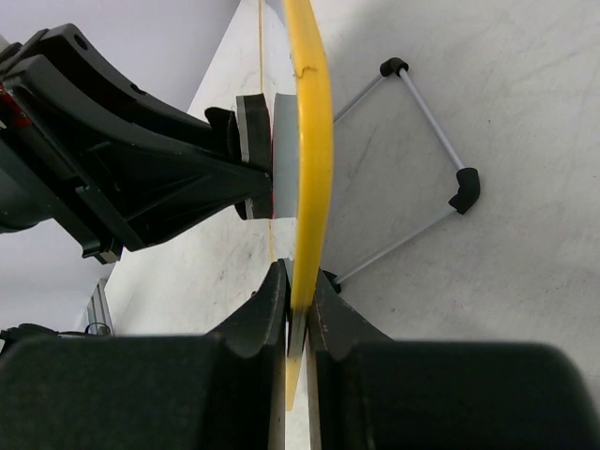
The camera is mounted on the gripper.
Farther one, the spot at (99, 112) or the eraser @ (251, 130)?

eraser @ (251, 130)

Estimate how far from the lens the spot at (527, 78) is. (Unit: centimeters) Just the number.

19.5

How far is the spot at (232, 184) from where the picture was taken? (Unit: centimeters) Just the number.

20.2

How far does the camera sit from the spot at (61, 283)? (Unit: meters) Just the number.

0.774

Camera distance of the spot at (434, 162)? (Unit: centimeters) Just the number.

22.2

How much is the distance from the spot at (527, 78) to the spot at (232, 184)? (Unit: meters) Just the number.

0.170

